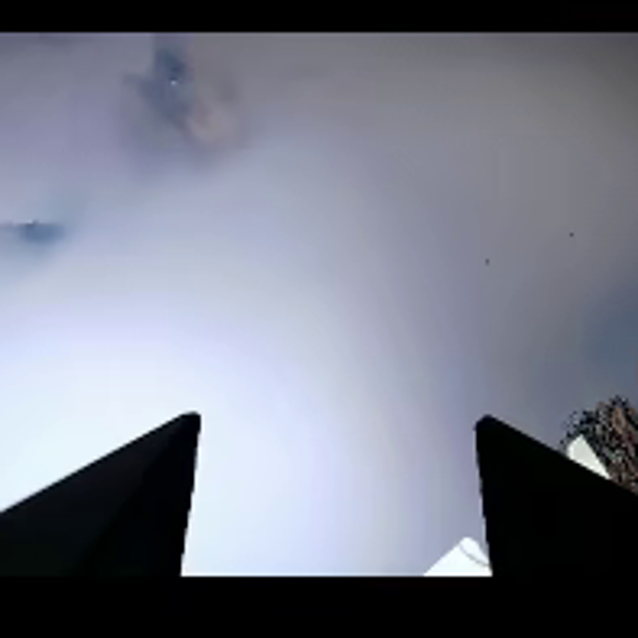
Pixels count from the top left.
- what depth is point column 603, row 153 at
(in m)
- Roughly 0.781 meters from the viewpoint.
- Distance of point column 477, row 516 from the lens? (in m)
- 0.613 meters.
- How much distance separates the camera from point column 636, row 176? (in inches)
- Looks like 31.1 inches.
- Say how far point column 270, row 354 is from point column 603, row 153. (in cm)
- About 41.9 centimeters, straight-line.
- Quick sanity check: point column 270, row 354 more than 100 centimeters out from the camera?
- Nope.
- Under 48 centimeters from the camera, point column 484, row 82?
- Nope.
